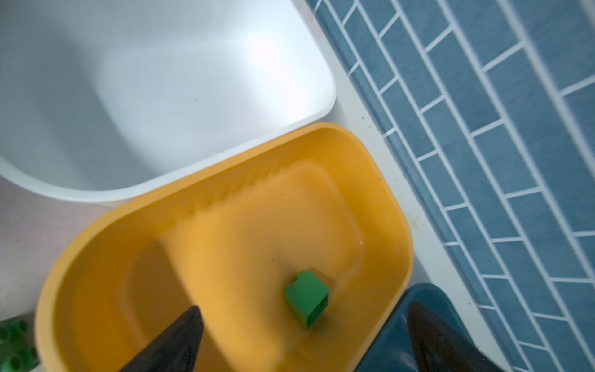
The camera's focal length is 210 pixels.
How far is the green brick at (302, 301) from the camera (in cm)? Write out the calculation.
True span ≈ 3.6 cm
Edge pixels: (292, 312), (322, 282)
Span in pixels = √((322 − 292)² + (312 − 282)²) = 42 px
Depth = focal length × true span ÷ span in pixels = 210 × 3.6 ÷ 42 = 18.0 cm
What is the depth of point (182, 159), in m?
0.192
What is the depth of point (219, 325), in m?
0.170
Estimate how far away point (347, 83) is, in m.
0.339
